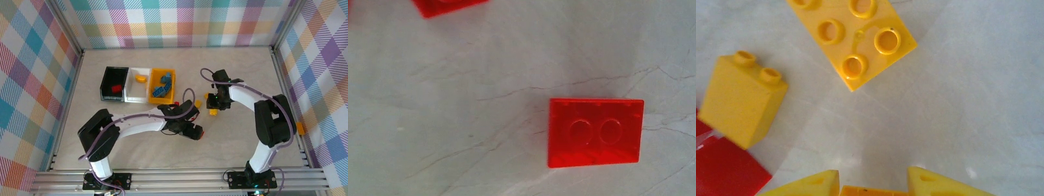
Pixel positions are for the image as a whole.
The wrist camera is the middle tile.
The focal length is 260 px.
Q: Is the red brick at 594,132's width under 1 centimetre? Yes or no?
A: no
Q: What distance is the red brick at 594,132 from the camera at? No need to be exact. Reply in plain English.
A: Estimated at 12 centimetres.
